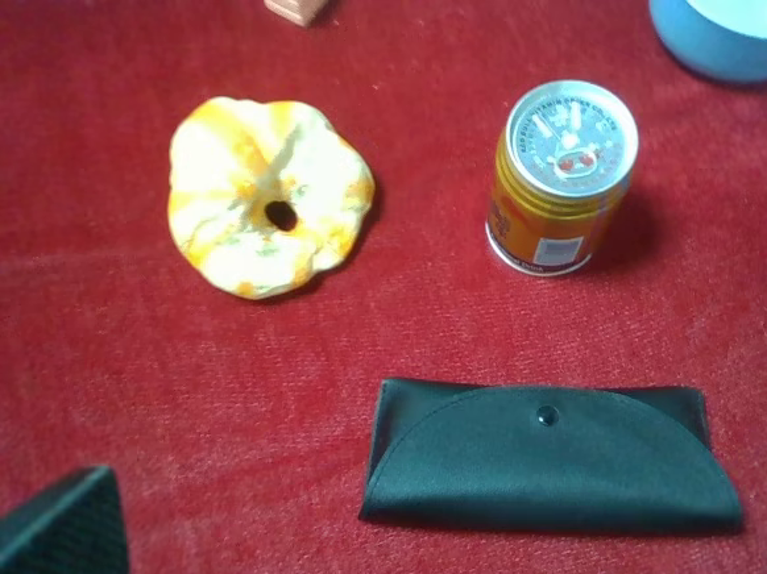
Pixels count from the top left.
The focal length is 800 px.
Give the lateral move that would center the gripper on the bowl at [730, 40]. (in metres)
0.158m to the right.
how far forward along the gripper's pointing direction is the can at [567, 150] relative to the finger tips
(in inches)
10.1in.
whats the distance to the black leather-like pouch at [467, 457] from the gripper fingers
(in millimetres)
242mm.
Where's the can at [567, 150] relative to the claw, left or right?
Right.
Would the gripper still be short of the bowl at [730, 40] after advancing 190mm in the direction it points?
Yes.
